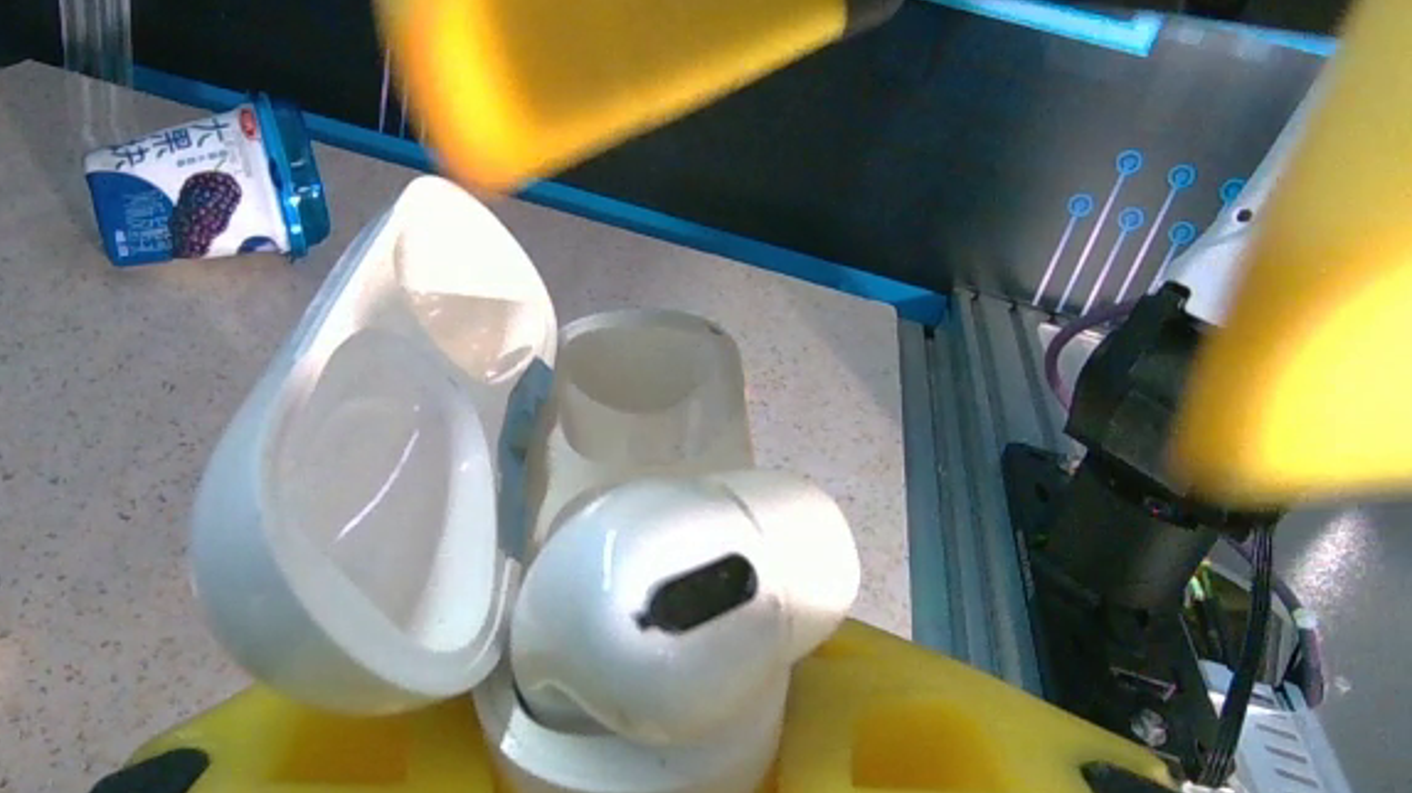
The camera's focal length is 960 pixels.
If the image is given a quarter turn counterclockwise, would the earbud located at (671, 602) end up below or above the lid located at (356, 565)?
Answer: Above.
If this shot were displayed unmirrored, unlike a selfie preview, is the lid on the right or left of the earbud located at (671, 602)?
Answer: Left.
